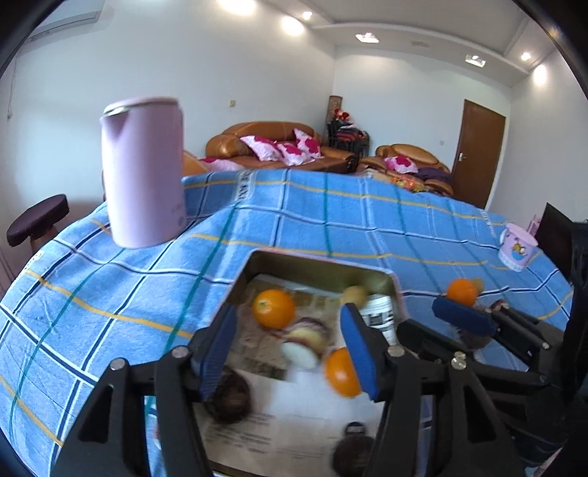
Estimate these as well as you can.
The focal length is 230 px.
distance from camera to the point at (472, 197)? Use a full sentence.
The distance from the camera to the point at (472, 197) is 296.4 centimetres.

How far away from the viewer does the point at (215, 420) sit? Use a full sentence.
The point at (215, 420) appears at a camera distance of 10.9 centimetres.

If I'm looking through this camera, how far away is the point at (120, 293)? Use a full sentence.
The z-distance from the camera to the point at (120, 293) is 20.4 centimetres.

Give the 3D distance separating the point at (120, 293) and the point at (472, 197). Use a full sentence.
Taking depth into account, the point at (120, 293) and the point at (472, 197) are 460.5 centimetres apart.

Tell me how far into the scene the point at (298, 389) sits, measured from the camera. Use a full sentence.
From the viewpoint of this photo, the point at (298, 389) is 14.9 centimetres away.

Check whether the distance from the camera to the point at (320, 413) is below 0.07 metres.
No

